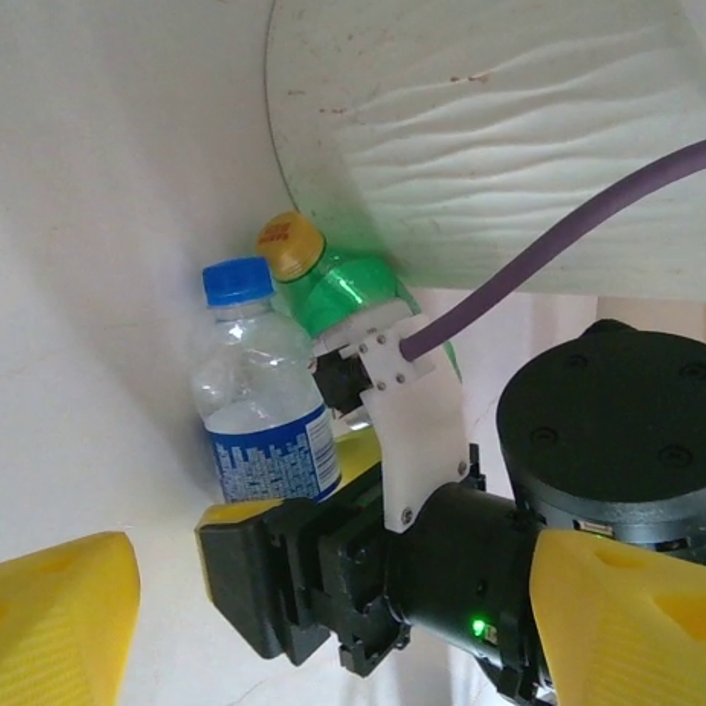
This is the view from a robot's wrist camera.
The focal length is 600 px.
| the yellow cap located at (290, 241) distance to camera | 11 inches |
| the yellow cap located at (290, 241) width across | 1 inch |
